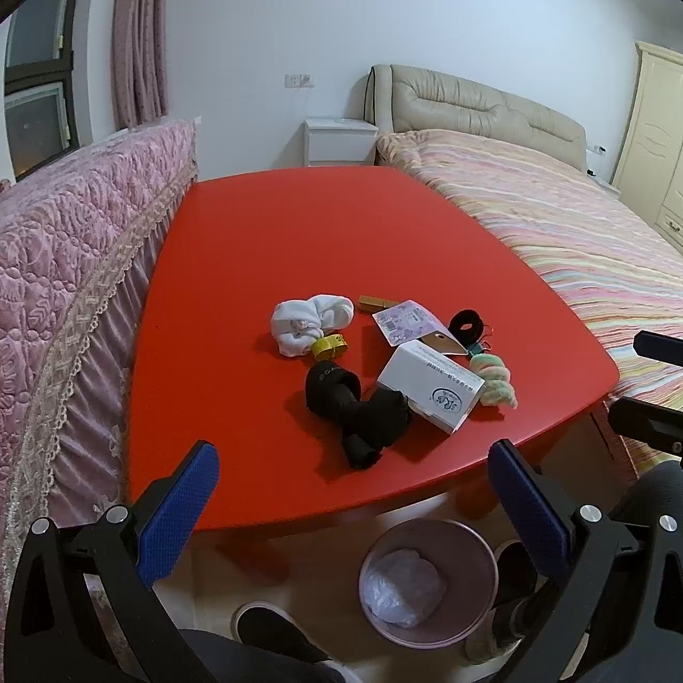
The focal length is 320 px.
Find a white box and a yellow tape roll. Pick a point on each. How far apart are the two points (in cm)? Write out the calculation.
White box: pixel (438, 387), depth ~ 21.0 cm
Yellow tape roll: pixel (330, 347), depth ~ 26.7 cm
Difference in the image plane ~ 8.1 cm
Depth difference = 26.7 - 21.0 = 5.7 cm
Straight-line distance = sqrt(difference in the image plane**2 + depth difference**2) = sqrt(8.1**2 + 5.7**2) = 9.9 cm
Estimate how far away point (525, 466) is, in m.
0.09
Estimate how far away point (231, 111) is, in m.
1.35
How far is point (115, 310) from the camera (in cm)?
30.1
